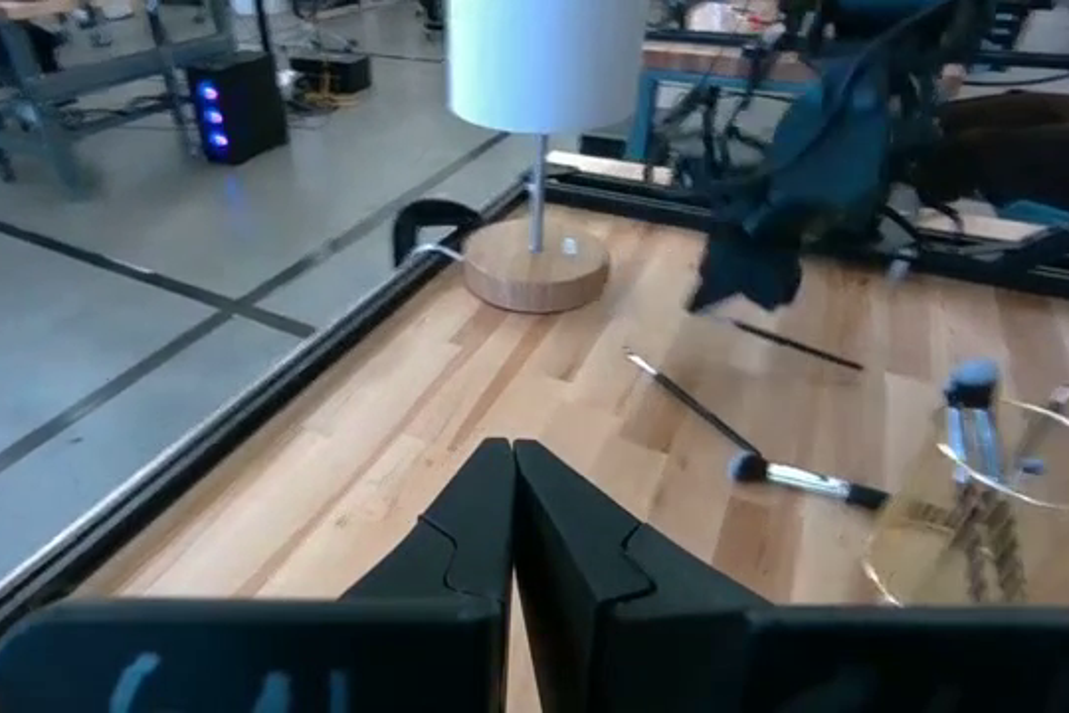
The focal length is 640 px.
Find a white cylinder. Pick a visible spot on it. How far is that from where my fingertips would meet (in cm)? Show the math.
Where the fingertips would meet: at (520, 474), depth ≈ 11.0 cm
White cylinder: at (543, 52), depth ≈ 46.7 cm
Ahead = object depth - fingertip depth = 46.7 - 11.0 = 35.7 cm
Right of the fingertips ≈ 5.0 cm
Down from the fingertips ≈ -24.5 cm
Distance = √(ahead² + right² + down²) = √(35.7² + 5.0² + (-24.5)²) = 43.6 cm
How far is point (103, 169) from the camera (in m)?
3.41
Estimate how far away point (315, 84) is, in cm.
432.2
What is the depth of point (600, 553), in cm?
6.7
